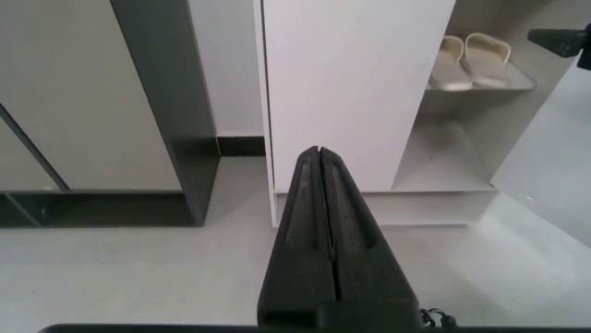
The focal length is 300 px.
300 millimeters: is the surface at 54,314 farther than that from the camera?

yes

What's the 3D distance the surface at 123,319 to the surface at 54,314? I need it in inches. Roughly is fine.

6 inches

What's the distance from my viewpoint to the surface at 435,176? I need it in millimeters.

631 millimeters

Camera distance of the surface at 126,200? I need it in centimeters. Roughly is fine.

73 centimeters

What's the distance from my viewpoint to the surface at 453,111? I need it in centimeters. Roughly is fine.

75 centimeters

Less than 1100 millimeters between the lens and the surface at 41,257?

yes

